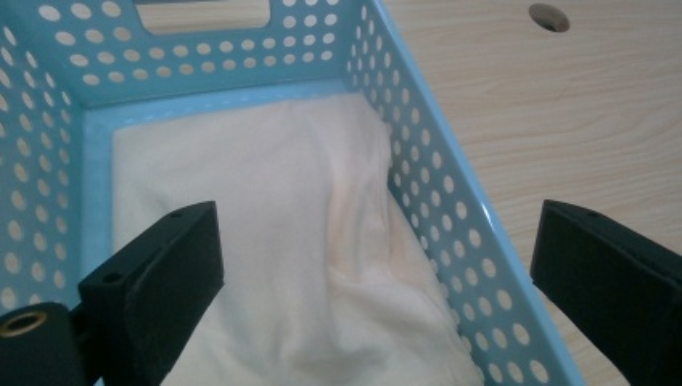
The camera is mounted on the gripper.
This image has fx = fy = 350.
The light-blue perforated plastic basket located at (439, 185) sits 188 millimetres from the camera.
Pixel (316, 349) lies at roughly 162 millimetres from the camera.
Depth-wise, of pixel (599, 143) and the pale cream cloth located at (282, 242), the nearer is the pale cream cloth located at (282, 242).
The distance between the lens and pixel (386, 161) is 208 millimetres.
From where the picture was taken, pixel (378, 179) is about 205 millimetres away.
